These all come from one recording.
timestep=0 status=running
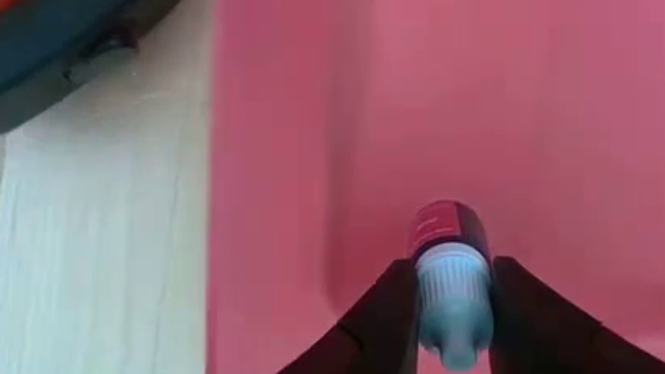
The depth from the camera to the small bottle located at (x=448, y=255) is 9.4 centimetres.
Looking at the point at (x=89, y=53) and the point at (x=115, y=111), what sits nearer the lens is the point at (x=89, y=53).
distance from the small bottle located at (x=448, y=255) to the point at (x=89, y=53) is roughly 9.2 centimetres
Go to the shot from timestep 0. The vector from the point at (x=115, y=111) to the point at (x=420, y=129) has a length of 8.2 centimetres.
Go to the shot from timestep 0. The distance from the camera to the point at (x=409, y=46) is 14.1 centimetres.
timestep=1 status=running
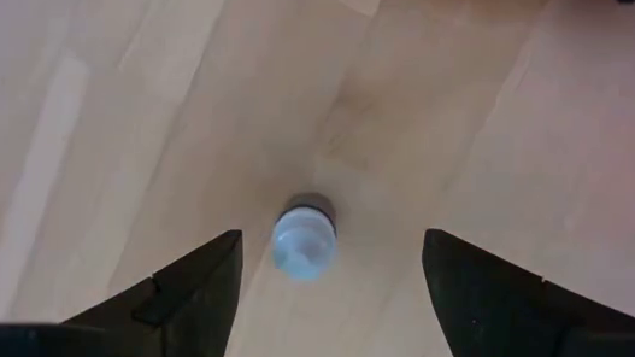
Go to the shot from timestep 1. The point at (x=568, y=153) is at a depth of 13.1 centimetres.
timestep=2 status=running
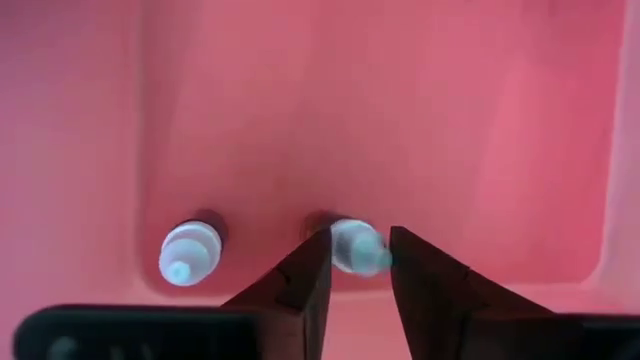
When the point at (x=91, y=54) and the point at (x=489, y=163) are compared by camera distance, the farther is the point at (x=489, y=163).
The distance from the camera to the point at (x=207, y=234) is 10.1 centimetres.
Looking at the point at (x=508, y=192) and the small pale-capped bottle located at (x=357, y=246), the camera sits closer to the small pale-capped bottle located at (x=357, y=246).
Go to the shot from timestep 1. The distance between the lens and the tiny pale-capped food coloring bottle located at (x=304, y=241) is 11.7 centimetres.
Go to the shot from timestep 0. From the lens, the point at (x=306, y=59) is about 14.3 centimetres away.
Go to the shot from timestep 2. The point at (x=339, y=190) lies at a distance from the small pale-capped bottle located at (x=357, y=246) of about 5.2 centimetres.
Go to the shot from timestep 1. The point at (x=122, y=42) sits 13.1 centimetres from the camera.
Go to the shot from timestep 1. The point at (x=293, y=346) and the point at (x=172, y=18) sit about 12.3 centimetres from each other.
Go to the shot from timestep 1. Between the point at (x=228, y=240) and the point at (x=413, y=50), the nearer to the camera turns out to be the point at (x=228, y=240).
